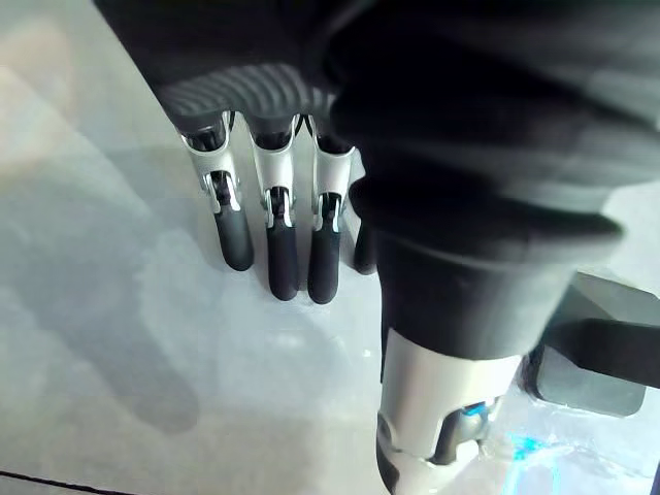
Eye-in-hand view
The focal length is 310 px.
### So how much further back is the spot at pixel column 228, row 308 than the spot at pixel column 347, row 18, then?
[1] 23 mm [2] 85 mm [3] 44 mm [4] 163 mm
[2]

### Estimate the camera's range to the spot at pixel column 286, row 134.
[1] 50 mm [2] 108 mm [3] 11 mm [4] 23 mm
[2]

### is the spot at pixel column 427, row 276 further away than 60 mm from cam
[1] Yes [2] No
[2]

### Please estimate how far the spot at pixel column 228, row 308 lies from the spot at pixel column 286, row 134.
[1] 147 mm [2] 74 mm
[2]

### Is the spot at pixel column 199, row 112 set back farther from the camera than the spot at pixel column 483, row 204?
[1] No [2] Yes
[2]

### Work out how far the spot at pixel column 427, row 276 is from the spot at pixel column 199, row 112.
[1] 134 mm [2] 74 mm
[2]

